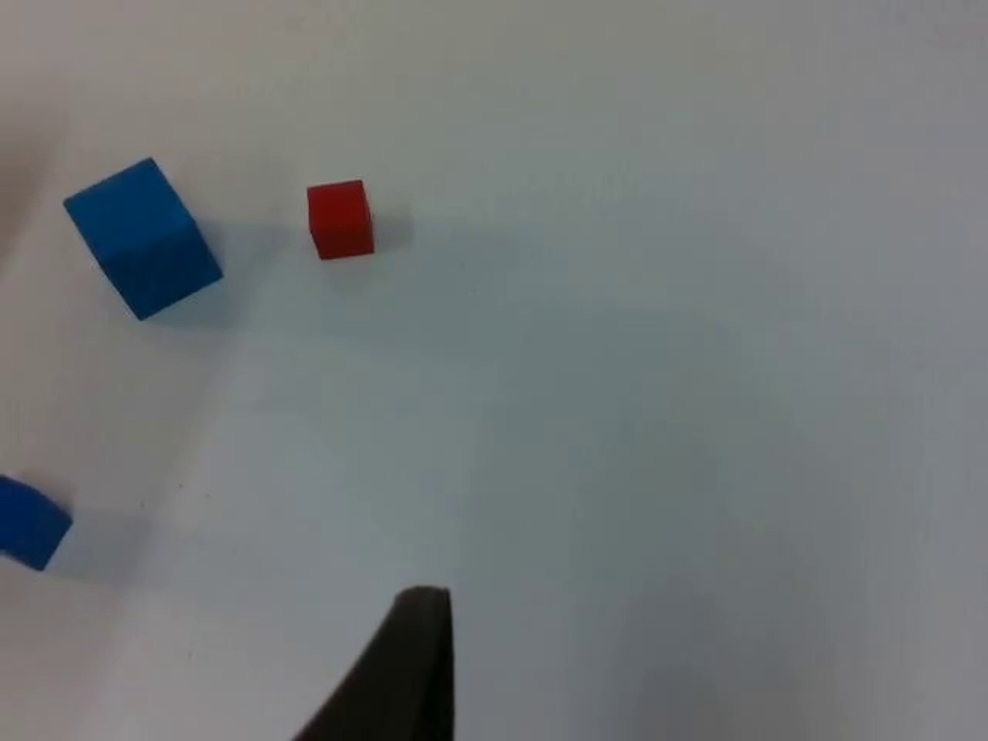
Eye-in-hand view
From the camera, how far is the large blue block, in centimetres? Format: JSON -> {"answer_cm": 45.6}
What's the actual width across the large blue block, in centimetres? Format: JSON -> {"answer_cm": 4.9}
